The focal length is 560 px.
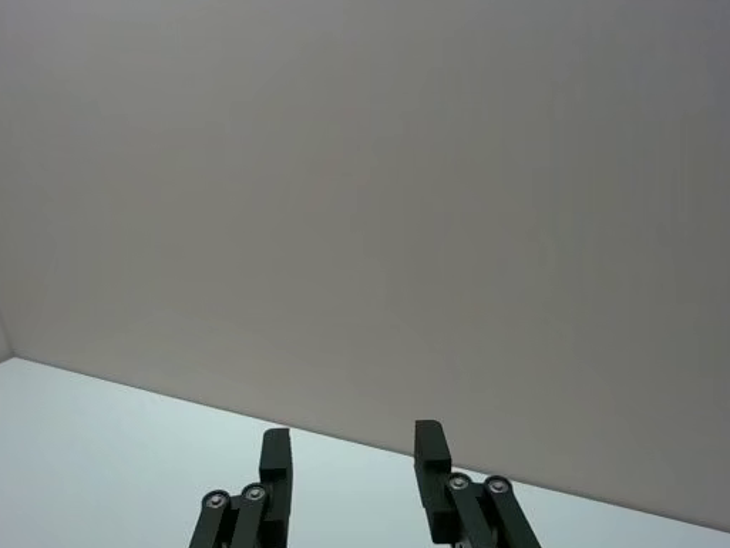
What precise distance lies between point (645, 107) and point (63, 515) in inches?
23.06

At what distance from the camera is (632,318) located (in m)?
0.42

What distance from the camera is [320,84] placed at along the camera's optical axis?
1.555 feet

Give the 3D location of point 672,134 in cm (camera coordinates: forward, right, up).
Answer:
(37.6, 20.3, 9.2)

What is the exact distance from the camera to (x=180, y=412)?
62.2cm

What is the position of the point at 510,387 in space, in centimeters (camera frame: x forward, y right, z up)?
(48.5, 12.5, -9.8)

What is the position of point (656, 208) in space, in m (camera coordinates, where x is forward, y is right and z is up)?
(0.393, 0.202, 0.045)

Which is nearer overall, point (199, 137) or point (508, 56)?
point (508, 56)

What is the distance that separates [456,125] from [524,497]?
322mm

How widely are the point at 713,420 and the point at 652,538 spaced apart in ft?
0.36

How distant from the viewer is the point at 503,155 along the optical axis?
430 mm

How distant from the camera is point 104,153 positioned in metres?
0.60

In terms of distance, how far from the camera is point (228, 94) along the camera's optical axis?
1.686ft

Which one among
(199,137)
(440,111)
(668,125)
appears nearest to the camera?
(668,125)

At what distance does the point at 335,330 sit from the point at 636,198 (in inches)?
11.47

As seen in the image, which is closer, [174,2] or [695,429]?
[695,429]

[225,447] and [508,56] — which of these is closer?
[508,56]

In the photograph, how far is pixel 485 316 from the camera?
476mm

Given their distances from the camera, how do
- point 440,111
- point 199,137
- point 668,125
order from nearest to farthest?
point 668,125 → point 440,111 → point 199,137

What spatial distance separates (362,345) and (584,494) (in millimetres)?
236

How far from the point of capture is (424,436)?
0.533 feet

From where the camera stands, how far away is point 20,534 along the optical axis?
1.591ft

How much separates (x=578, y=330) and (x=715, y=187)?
139 millimetres
